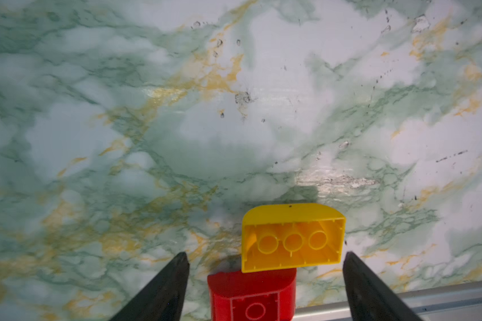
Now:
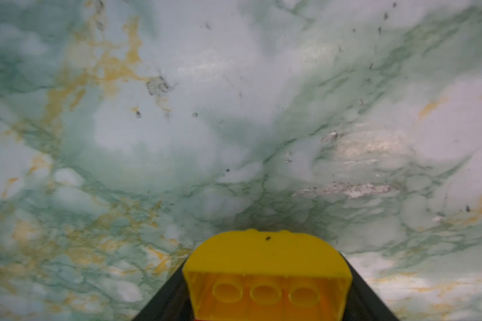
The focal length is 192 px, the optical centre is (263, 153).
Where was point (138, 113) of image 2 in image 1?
[222, 114]
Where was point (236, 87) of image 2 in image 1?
[294, 106]
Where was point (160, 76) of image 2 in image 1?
[246, 92]
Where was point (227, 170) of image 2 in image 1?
[276, 162]
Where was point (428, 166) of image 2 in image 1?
[395, 168]
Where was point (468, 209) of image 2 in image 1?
[415, 198]
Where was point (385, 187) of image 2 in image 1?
[372, 181]
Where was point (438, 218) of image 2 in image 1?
[400, 204]
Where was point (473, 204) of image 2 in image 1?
[418, 195]
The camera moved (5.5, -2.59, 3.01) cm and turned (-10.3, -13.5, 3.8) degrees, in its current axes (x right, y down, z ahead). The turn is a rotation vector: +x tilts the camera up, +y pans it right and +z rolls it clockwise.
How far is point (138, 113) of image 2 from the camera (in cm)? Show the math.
Same point in image 1: (222, 114)
Lens distortion: small
With the camera's turn undone = (222, 114) rotated by (10.3, 13.5, -3.8) degrees = (263, 79)
Parallax in x = 263 − 138 = 125 px
Pixels from centre = 263 − 263 = 0 px
Depth = (focal length × move right − pixels from centre × move ahead) / parallax = (192 × 5.5 − 0 × 3.01) / 125 = (1056 − 0) / 125 = 1056 / 125 = 8.4 cm
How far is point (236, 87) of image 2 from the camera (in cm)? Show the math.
Same point in image 1: (294, 106)
Lens distortion: small
With the camera's turn undone = (294, 106) rotated by (10.3, 13.5, -3.8) degrees = (342, 58)
Parallax in x = 342 − 236 = 106 px
Pixels from centre = 342 − 263 = 79 px
Depth = (focal length × move right − pixels from centre × move ahead) / parallax = (192 × 5.5 − 79 × 3.01) / 106 = (1056 − 237.79) / 106 = 818.21 / 106 = 7.7 cm
